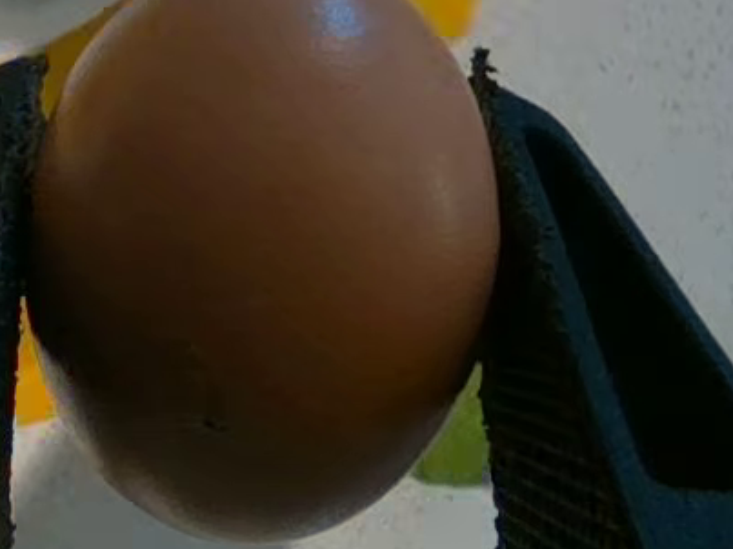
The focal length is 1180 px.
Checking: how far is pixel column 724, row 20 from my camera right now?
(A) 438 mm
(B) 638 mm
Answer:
A
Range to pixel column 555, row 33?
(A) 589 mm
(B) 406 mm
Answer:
B
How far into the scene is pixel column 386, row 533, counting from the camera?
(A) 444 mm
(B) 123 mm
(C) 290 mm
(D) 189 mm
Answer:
A
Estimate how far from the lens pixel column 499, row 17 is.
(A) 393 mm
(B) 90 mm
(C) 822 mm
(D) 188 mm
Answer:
A
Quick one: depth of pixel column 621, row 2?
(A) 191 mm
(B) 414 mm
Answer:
B
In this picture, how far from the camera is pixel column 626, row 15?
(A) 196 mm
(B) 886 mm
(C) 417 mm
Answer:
C
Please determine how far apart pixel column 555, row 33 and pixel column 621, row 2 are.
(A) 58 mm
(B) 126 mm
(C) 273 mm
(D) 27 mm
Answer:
D
